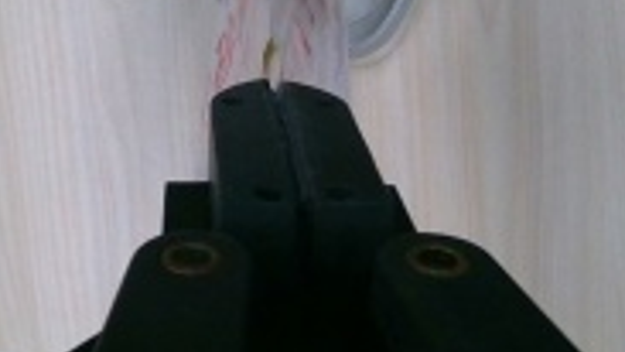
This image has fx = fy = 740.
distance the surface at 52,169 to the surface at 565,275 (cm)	27.3
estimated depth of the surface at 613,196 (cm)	36.6
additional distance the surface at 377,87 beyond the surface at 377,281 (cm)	29.8
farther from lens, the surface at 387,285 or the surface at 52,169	surface at 52,169
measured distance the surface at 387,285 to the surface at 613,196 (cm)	31.9
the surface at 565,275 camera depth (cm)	37.3
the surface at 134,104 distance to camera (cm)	39.5
